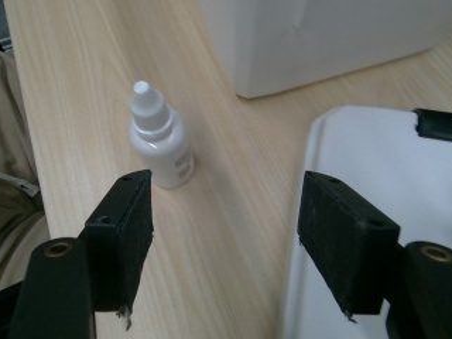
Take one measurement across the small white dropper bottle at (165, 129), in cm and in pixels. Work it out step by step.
Physical size ≈ 2.9 cm
Endpoints: (134, 147), (183, 119)
Apparent size = √((183 − 134)² + (147 − 119)²) = 56 px
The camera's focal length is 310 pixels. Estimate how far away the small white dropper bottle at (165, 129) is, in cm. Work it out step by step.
Distance from the camera = focal length × physical size ÷ apparent size = 310 × 2.9 ÷ 56 = 16.1 cm
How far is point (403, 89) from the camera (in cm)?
21.5
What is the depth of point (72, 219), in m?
0.198
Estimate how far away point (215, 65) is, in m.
0.237
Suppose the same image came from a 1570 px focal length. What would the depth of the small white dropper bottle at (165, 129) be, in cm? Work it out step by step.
Distance from the camera = focal length × physical size ÷ apparent size = 1570 × 2.9 ÷ 56 = 81.3 cm
